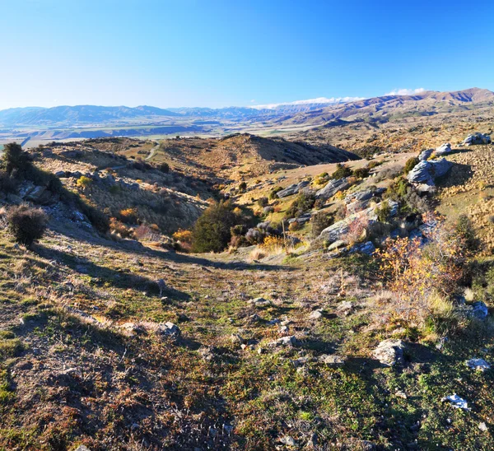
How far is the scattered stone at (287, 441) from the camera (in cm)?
453.5
